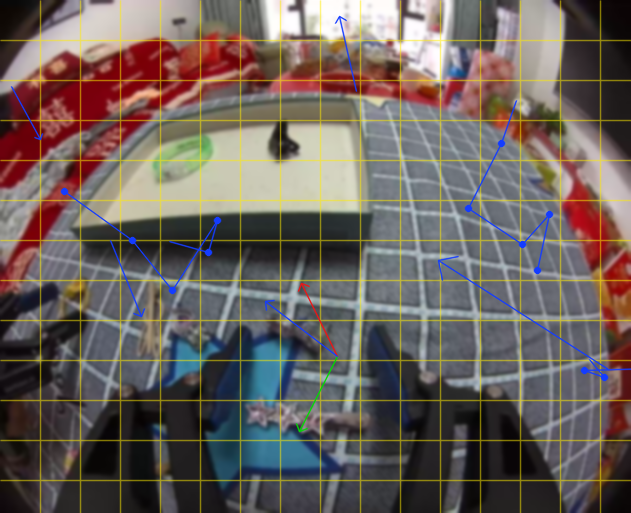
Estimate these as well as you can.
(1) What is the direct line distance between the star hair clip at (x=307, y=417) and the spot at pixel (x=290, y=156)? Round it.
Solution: roughly 22 cm
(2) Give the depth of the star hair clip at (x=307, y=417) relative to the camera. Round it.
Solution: roughly 10 cm
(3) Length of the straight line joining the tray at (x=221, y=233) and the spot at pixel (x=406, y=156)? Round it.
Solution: roughly 20 cm
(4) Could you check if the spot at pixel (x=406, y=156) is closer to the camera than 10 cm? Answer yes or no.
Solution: no
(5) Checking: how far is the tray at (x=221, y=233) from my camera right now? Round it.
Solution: roughly 15 cm
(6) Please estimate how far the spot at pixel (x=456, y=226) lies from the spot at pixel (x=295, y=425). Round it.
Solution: roughly 18 cm
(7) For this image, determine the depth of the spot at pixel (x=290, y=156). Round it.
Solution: roughly 22 cm
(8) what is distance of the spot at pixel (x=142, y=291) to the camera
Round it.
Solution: roughly 15 cm
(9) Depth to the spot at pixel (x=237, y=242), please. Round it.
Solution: roughly 16 cm
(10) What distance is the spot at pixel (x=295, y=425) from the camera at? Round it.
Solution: roughly 10 cm
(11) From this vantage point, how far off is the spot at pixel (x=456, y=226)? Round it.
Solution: roughly 17 cm
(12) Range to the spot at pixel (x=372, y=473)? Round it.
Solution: roughly 9 cm
